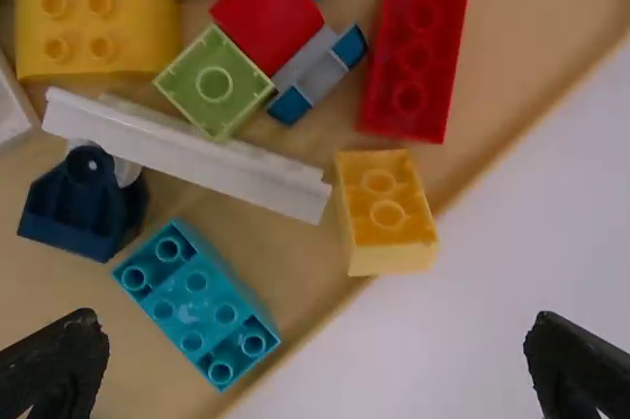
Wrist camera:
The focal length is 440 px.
Q: Which direction, right or left, would a robot push the long white bar to get it to the small yellow block located at (386, 215)?
A: right
Q: Which object is more distant from the gripper's fingertips, the rounded yellow block located at (97, 29) or the teal block located at (196, 304)?
A: rounded yellow block
Q: Taking the small yellow block located at (386, 215) as the fixed target, in which direction, right or left, must the light green block located at (214, 81) travel within the frame?
A: right
Q: Which 3D move takes the rounded yellow block located at (97, 29) to the red block located at (415, 54), stated as camera left/right, up/down and forward/back distances? Give it in centimetres. Use signs: + is left and down and forward.
A: -11.9, 0.7, 0.9
Q: The light green block located at (214, 81) won't move. To reach it, does the teal block located at (196, 304) go up or down in the image?
A: up
